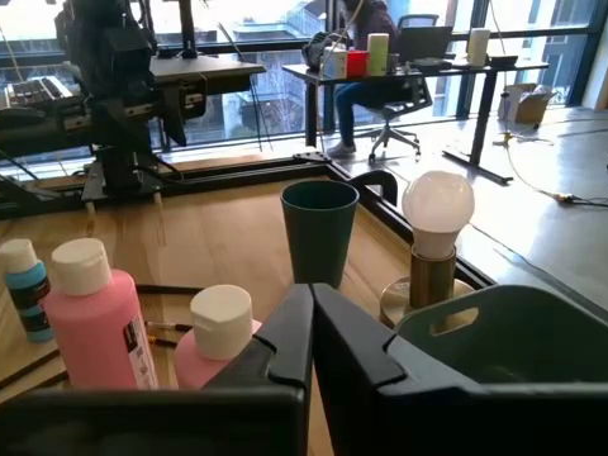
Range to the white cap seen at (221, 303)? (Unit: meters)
0.176 meters
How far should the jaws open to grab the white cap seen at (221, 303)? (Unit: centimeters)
2.4 centimeters
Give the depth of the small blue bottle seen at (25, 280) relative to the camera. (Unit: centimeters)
36.4 centimeters
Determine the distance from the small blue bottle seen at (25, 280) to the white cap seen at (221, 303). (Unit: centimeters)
27.5 centimeters
